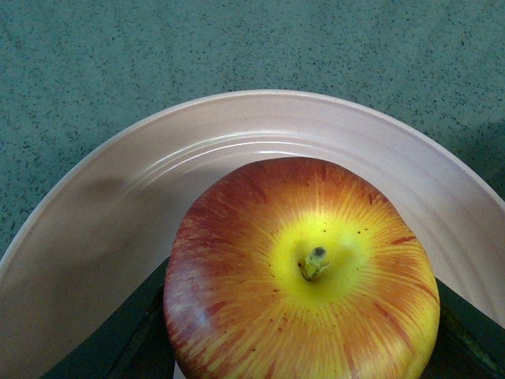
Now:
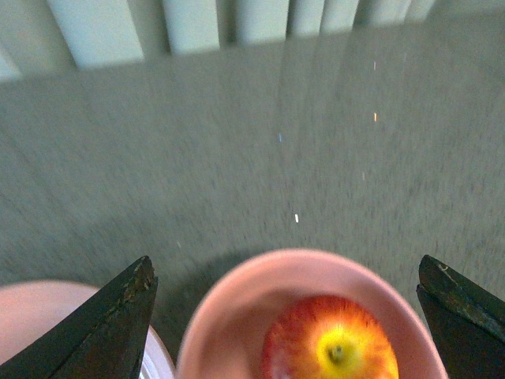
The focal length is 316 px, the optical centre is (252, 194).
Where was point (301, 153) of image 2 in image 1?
out of view
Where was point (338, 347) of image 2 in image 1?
moved
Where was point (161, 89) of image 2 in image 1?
out of view
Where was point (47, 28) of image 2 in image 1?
out of view
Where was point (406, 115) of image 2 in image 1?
out of view
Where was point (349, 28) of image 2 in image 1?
out of view
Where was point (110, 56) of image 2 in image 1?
out of view
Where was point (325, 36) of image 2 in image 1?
out of view
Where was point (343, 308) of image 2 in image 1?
moved
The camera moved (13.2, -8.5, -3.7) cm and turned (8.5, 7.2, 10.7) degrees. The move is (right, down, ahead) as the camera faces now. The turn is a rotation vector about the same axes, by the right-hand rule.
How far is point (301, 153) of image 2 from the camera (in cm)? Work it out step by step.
Match in image 1: out of view, so can't triangulate
Depth by eye ≈ 32.8 cm
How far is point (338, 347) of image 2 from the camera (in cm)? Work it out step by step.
Match in image 1: it moved, so can't triangulate
Depth by eye ≈ 15.3 cm
